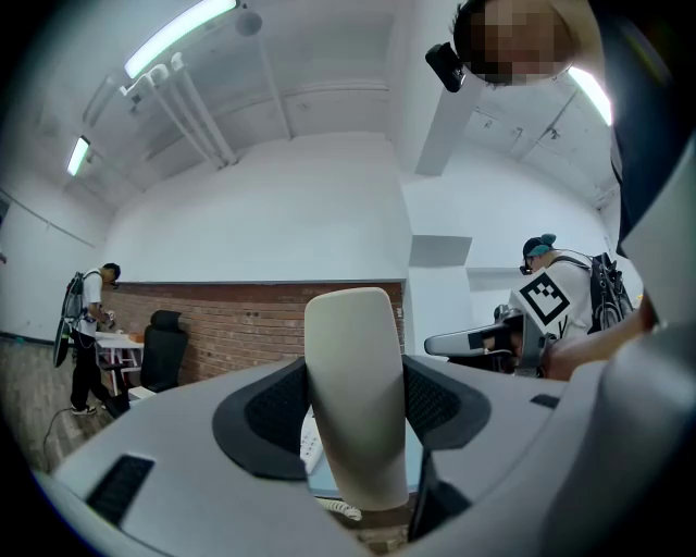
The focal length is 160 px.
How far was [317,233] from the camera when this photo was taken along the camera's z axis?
1136 millimetres

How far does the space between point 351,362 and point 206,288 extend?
1.670 meters

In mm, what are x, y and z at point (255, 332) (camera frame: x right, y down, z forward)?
(-705, 412, 1083)

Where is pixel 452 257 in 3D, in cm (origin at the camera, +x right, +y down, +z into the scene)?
(66.3, -12.7, 96.2)

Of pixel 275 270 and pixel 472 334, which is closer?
pixel 472 334

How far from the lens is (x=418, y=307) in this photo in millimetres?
927

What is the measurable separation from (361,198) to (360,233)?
0.320m

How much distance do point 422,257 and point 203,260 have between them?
65.60 inches

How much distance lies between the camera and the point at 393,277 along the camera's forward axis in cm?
104.4

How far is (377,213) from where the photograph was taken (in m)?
1.176

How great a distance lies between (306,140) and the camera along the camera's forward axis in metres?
1.465

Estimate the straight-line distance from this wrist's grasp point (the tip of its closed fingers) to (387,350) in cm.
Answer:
2.1

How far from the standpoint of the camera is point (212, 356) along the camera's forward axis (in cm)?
102.0

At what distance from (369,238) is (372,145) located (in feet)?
3.724

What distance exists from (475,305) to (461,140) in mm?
1934

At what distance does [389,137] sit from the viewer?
4.718ft

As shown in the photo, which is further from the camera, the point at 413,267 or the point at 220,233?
the point at 220,233

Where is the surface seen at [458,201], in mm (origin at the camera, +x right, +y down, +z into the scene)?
(823, -574, 1060)

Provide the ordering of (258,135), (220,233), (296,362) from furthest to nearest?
(258,135) → (220,233) → (296,362)

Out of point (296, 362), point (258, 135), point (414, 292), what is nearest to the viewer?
point (296, 362)

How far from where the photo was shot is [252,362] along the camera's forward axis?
3.345ft

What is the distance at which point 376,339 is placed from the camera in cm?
9.8

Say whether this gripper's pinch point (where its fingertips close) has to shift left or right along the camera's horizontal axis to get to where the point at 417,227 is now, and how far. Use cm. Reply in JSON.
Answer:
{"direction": "right", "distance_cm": 37.6}

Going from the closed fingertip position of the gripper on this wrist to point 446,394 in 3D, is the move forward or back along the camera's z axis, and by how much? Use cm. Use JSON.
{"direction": "back", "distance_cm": 5.2}

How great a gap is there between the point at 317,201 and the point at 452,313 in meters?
1.251

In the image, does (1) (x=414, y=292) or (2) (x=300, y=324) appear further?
(2) (x=300, y=324)

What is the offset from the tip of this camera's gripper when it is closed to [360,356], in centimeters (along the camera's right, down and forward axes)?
(-0.2, -0.4, -1.4)
